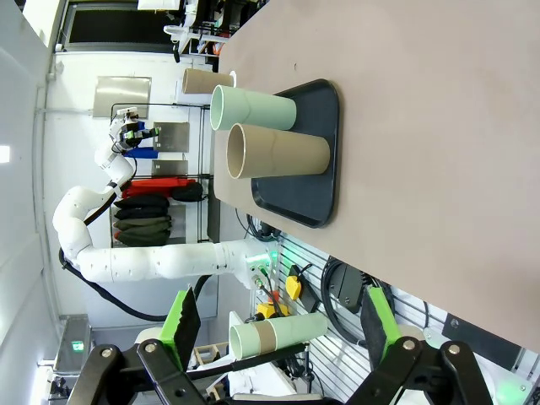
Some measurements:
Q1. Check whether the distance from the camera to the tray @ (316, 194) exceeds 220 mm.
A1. yes

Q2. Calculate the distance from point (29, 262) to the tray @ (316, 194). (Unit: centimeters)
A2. 399.8 cm

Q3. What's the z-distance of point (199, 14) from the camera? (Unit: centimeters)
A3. It's roughly 256.9 cm from the lens.

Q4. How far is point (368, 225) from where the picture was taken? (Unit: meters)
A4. The depth is 0.431 m.

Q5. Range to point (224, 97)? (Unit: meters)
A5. Depth: 0.513 m.

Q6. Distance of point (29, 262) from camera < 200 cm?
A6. no

